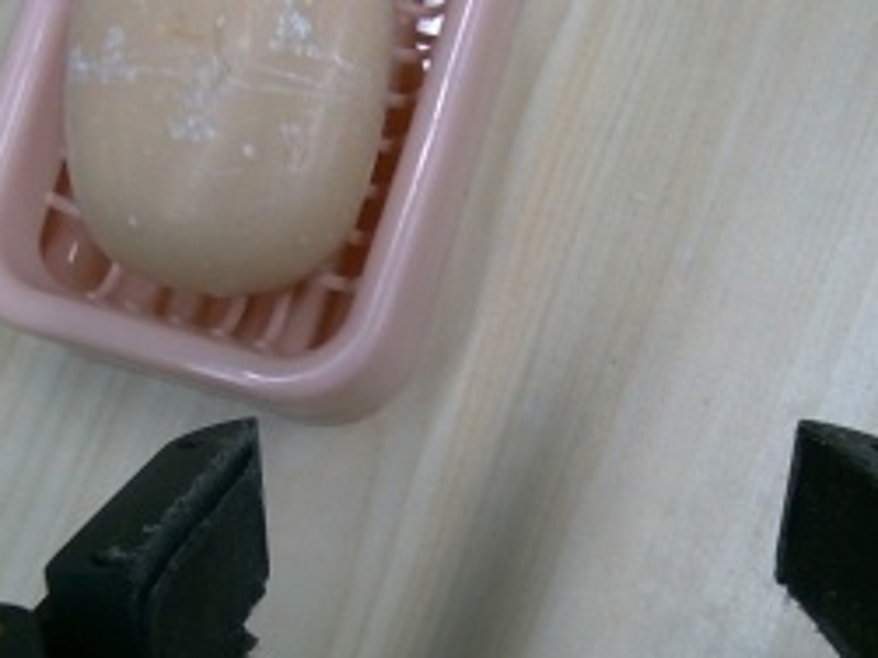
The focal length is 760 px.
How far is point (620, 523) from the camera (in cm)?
16.1
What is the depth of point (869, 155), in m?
0.164
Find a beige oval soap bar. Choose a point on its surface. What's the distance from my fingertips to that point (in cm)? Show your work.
Where the fingertips would meet: pixel (523, 470), depth ≈ 11.4 cm
Beige oval soap bar: pixel (225, 89), depth ≈ 12.4 cm
Ahead = object depth − fingertip depth = 12.4 − 11.4 = 1.0 cm
Right of the fingertips ≈ -4.8 cm
Down from the fingertips ≈ -6.2 cm
Straight-line distance = √(ahead² + right² + down²) = √(1.0² + (-4.8)² + (-6.2)²) = 7.9 cm
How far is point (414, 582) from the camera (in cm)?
16.2
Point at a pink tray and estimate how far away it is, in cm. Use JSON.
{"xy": [306, 348], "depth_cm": 14.7}
